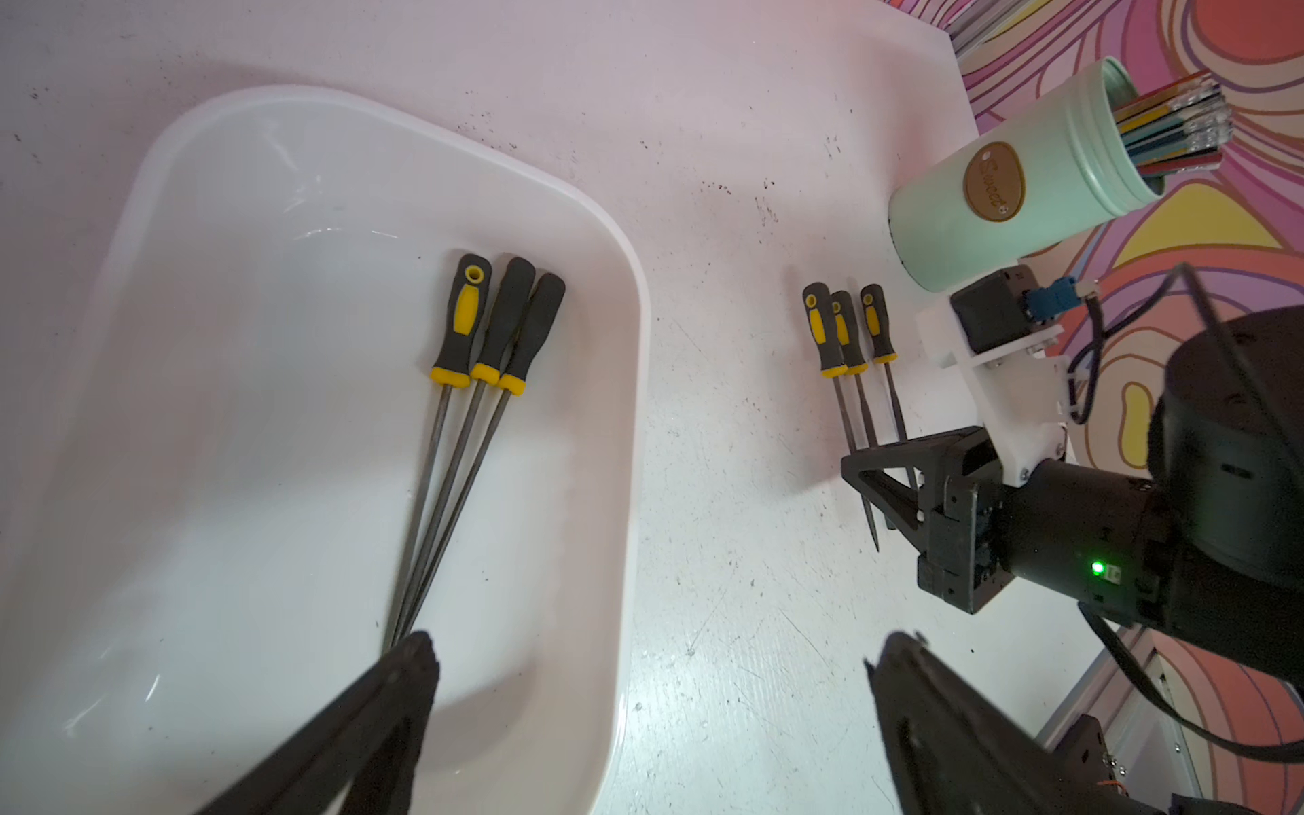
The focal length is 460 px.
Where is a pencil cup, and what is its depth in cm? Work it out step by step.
Location: (1043, 179)
Edges: (997, 127), (1049, 245)
Apparent size = sqrt((1049 - 997)^2 + (245 - 127)^2) = 129 px
Real size: about 9.7 cm
Distance = focal length * real size / apparent size = 460 * 9.7 / 129 = 34.6 cm
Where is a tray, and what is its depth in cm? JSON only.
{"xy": [206, 530], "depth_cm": 16.9}
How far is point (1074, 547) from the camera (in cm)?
20.6
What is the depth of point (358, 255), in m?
0.208
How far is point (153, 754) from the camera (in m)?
0.151
